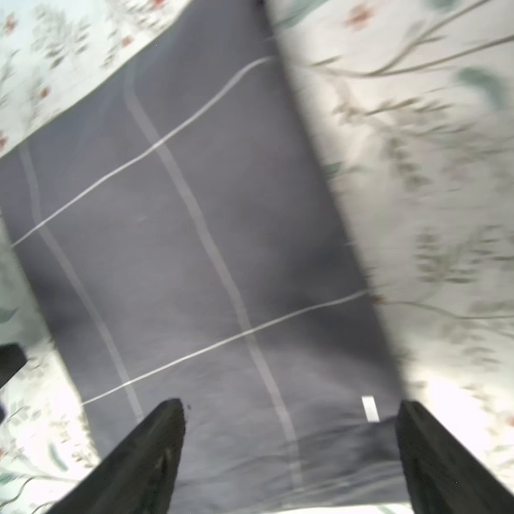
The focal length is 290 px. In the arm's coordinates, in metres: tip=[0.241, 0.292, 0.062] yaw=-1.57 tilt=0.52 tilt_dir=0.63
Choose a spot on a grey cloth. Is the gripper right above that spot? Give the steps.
Grey cloth: pixel (172, 218)
Going straight down, the gripper lands at: (327, 360)
Gap right in the image ≈ -0.072 m
Gap up in the image ≈ 0.063 m
Image right, in the arm's axes = (cos(yaw), sin(yaw)) = (cos(-1.57), sin(-1.57)) = (0.001, -1.000)
Image up, in the arm's axes = (-sin(yaw), cos(yaw)) = (1.000, 0.001)
Move = gap right * image right + gap up * image up = -0.072 * (0.001, -1.000) + 0.063 * (1.000, 0.001) = (0.063, 0.072) m
Goal = tip + move = (0.241, 0.292) + (0.063, 0.072) = (0.304, 0.364) m
Length of the move = sqrt(0.063^2 + 0.072^2) = 0.096 m
Lined up (within 0.02 m)? 0.096 >= 0.02, so no
